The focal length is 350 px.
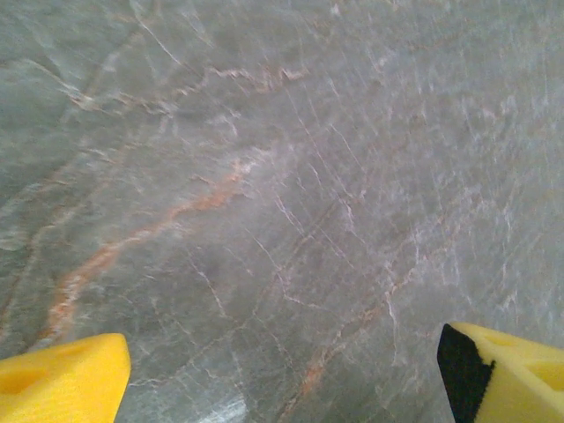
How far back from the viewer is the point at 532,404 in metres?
0.06

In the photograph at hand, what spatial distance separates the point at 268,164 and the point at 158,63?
0.06 meters

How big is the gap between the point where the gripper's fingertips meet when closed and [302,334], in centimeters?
7.3

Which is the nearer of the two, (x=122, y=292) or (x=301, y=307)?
(x=122, y=292)

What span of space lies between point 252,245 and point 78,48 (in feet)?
0.30

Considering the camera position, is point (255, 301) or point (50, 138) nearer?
point (50, 138)

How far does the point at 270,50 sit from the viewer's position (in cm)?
14.7

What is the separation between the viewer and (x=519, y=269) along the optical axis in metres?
0.29

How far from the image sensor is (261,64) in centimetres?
14.5

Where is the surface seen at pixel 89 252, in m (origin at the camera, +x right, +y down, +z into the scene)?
(-0.061, 0.013, 0.112)

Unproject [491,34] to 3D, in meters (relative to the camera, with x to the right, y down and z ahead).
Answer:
(0.155, -0.128, 0.248)

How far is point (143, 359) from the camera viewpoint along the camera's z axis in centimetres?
12.3

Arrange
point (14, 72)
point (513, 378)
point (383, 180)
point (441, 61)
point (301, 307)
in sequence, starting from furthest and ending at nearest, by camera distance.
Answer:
point (441, 61), point (383, 180), point (301, 307), point (14, 72), point (513, 378)

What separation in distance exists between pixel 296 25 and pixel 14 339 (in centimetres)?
15.8

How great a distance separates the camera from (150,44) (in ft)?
0.39

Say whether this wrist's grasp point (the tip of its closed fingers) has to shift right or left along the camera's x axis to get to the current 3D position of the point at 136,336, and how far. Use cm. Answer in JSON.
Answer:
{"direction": "left", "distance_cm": 5.1}

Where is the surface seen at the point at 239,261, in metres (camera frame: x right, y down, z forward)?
(-0.016, 0.020, 0.142)

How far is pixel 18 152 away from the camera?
0.10m

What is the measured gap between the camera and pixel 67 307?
0.358ft

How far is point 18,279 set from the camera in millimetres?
102

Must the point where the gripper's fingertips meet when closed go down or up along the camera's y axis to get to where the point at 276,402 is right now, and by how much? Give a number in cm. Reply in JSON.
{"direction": "down", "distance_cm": 5.1}

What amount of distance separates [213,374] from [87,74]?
0.12 metres

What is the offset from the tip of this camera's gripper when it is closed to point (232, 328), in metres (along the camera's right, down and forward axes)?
(-0.020, 0.013, 0.048)

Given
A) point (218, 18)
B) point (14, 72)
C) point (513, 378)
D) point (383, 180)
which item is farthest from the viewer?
point (383, 180)

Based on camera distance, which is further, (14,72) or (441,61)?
(441,61)

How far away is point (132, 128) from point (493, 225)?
258mm
